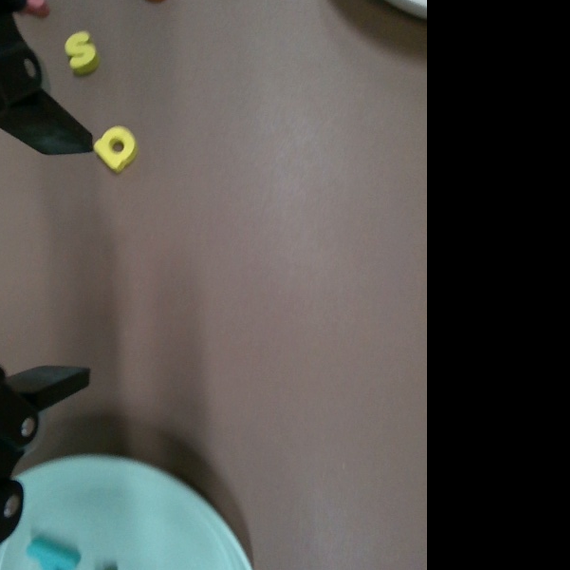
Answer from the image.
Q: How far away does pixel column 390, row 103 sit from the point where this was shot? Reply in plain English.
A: I'd say 240 millimeters.
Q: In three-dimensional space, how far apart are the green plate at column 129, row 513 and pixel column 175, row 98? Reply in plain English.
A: Somewhere around 279 millimeters.
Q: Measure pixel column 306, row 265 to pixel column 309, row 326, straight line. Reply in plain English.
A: approx 39 millimeters
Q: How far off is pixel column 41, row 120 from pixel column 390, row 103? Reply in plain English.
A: Straight line: 221 millimeters.
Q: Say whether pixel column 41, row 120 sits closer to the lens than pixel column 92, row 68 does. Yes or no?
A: Yes
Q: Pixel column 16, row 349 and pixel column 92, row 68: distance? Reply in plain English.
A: approx 206 millimeters
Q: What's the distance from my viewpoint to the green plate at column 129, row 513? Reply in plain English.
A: Maybe 235 millimeters.
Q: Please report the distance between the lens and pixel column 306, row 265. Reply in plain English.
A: 239 millimeters, roughly.
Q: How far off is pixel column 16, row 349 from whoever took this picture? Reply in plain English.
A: Roughly 255 millimeters from the viewpoint.
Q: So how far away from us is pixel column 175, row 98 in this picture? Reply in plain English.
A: Around 255 millimeters.
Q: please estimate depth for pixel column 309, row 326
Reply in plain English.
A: 237 millimeters, roughly.
